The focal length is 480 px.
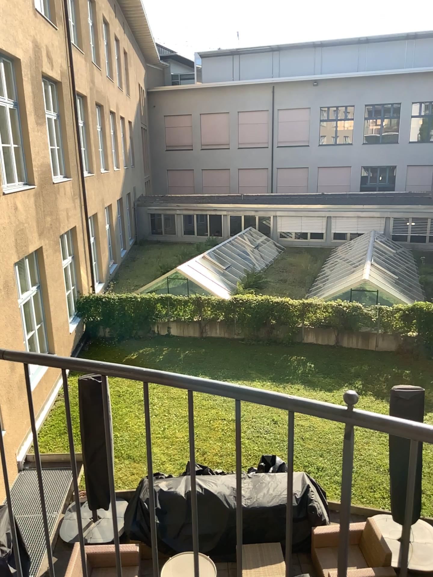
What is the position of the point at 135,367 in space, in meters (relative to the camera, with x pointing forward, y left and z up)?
(1.28, 0.22, -0.22)

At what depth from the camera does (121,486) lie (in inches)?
53.1

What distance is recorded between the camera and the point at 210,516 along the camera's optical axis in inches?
48.2

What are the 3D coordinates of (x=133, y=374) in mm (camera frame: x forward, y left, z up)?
(1222, 215, -223)

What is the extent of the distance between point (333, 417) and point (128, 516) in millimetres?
683

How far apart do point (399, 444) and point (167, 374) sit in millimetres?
544

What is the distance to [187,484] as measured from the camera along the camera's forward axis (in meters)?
1.25

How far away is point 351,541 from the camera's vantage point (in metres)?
1.06

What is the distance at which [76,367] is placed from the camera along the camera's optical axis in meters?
1.28

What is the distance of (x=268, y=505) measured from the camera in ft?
3.81

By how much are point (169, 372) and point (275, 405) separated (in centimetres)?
29

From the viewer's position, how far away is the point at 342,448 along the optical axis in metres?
1.02

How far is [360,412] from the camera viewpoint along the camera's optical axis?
98 centimetres

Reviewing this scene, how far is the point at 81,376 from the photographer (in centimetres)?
129

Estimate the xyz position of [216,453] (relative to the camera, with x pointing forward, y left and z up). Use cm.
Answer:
(122, 0, -42)

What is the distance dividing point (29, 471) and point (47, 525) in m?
0.17
